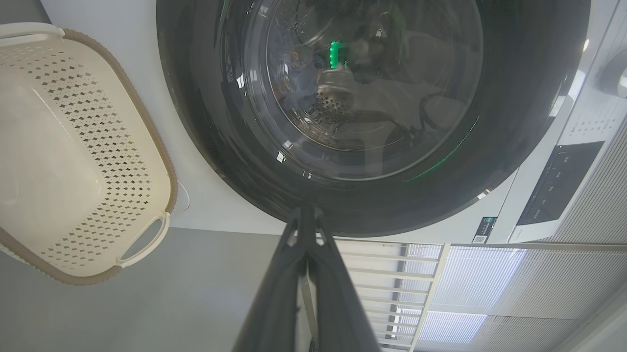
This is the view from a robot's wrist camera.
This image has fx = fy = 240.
Question: Measure the straight-line distance from pixel [261, 211] to the control panel seen at [559, 181].
Answer: 0.464 metres

Question: Where along the depth axis is the control panel seen at [559, 181], counting from the camera?
Answer: 0.316 metres

Question: Depth comparison between pixel [261, 211] and pixel [144, 124]: which is farther?
Answer: pixel [261, 211]

Question: Tell me: pixel [413, 234] or pixel [486, 97], which is nearer the camera?
Answer: pixel [486, 97]

Question: What depth would a depth sensor at the camera report for pixel [89, 164]?
Answer: 0.399 metres

Question: What's the depth of pixel [531, 25] in this frame?
Answer: 0.222 metres

Question: Let me know whether pixel [537, 33] is farther from the camera than 0.4 metres.
Answer: no

